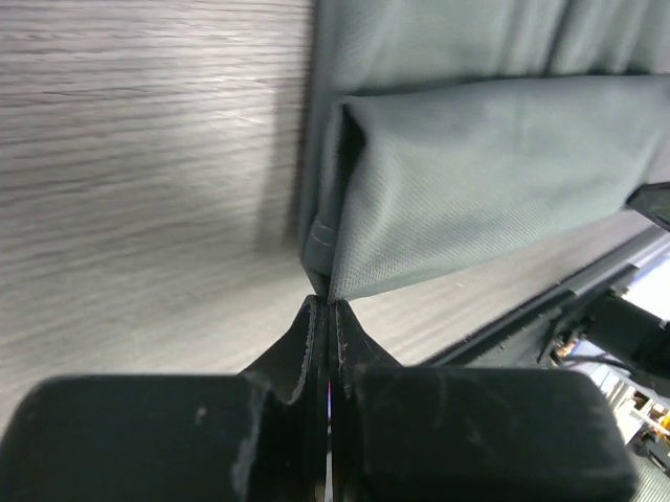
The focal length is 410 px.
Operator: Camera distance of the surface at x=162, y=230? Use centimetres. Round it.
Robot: approximately 12 cm
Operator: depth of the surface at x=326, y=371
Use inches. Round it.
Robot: approximately 3 in
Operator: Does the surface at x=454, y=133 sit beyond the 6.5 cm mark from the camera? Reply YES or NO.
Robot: YES
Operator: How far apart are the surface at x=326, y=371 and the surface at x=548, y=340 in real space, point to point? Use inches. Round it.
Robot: approximately 17 in
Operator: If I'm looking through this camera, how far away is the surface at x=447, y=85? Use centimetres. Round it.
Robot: approximately 16 cm
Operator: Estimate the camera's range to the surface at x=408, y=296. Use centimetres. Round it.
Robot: approximately 23 cm
